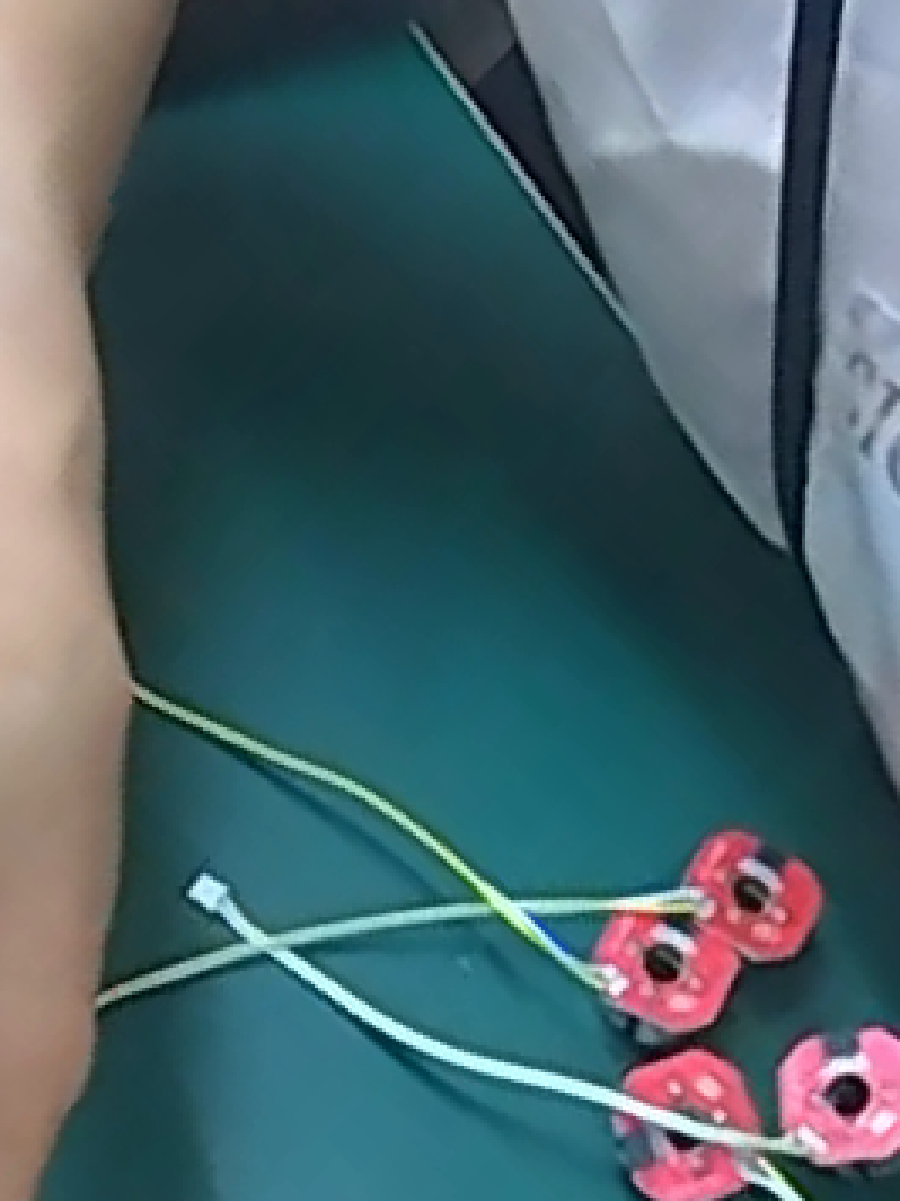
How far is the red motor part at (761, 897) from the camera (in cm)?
31.0
